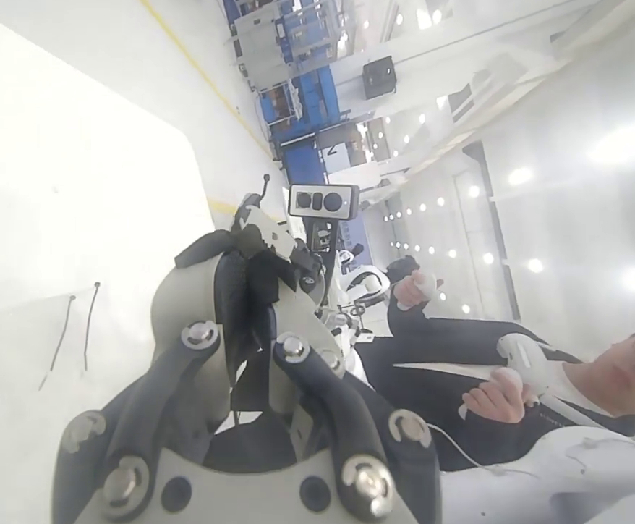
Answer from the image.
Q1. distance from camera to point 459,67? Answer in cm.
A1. Approximately 568 centimeters.

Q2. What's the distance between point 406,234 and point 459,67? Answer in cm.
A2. Approximately 287 centimeters.

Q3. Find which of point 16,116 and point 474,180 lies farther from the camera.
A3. Point 474,180.

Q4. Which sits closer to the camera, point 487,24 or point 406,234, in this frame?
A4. Point 487,24.

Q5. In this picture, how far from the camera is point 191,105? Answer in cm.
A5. Approximately 260 centimeters.

